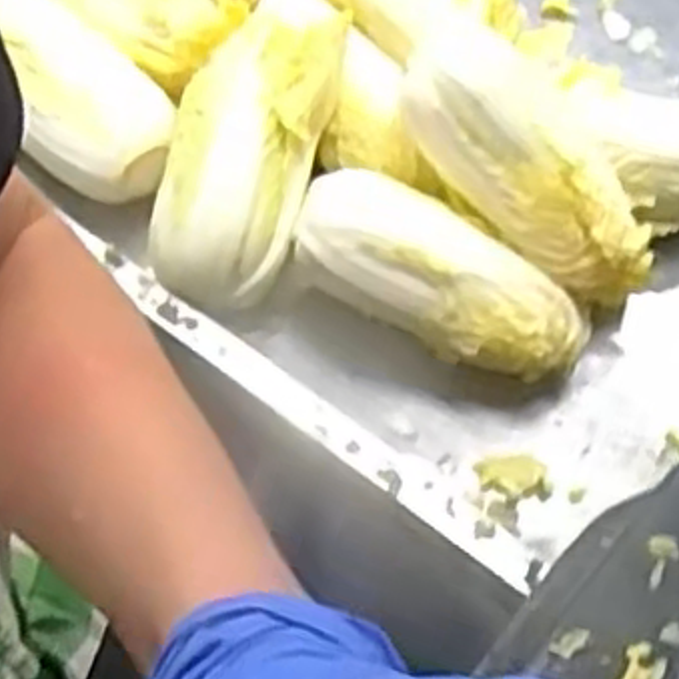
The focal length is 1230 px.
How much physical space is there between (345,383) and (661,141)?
0.216m

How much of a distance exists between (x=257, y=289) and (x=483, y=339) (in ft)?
0.398

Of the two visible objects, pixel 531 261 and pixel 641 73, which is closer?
pixel 531 261

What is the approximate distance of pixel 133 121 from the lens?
673mm

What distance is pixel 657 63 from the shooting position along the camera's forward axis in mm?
786

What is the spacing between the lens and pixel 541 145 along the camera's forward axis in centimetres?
62.8

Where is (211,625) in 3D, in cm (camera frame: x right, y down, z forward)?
(-2.6, 5.8, 24.7)

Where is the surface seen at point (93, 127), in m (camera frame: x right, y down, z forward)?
(-0.134, -0.116, 0.671)

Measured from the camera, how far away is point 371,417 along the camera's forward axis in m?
0.650

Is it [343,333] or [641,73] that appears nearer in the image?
[343,333]

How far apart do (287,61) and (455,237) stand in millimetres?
129

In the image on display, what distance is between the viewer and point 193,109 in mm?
654

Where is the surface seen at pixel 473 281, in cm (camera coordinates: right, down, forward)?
(6.6, -2.8, 61.2)

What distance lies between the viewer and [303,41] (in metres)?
0.653

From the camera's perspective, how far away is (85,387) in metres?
0.331

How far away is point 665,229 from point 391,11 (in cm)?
19.2

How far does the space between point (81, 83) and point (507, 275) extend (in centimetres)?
25.8

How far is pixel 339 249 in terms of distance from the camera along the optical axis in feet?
1.997

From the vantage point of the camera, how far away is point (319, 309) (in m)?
0.696

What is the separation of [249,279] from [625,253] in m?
0.192

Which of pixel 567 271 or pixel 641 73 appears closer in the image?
pixel 567 271
